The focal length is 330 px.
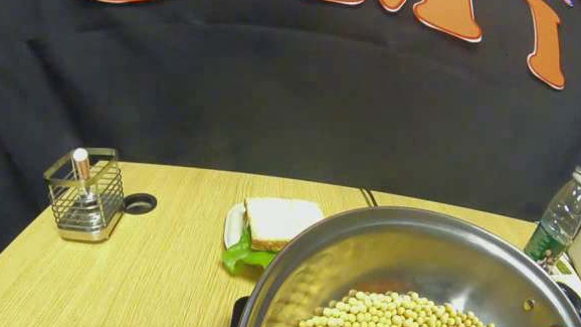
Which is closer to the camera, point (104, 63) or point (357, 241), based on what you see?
point (357, 241)

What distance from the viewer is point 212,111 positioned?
0.596 m

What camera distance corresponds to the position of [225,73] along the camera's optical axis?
0.558 meters

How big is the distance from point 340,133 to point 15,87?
0.669 m

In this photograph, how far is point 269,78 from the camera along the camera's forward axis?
0.563 m

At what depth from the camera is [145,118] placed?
0.599 metres

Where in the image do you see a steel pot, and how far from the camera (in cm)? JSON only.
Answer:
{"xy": [399, 258], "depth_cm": 22.3}

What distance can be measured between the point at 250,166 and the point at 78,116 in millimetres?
396

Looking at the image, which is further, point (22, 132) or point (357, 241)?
point (22, 132)

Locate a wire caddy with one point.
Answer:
(85, 196)

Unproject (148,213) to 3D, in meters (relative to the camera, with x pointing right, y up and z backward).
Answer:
(-0.206, -0.080, -0.429)

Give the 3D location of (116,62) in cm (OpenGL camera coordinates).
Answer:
(-31.0, 23.8, -53.0)

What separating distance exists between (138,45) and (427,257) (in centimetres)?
57.6

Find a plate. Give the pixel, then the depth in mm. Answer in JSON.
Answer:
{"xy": [235, 225], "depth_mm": 409}

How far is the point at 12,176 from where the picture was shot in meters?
0.517

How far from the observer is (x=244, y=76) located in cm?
56.1

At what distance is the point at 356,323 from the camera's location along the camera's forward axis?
7.09 inches

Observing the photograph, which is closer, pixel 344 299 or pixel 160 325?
pixel 344 299

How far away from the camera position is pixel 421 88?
564mm

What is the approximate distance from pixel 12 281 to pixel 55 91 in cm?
48.2
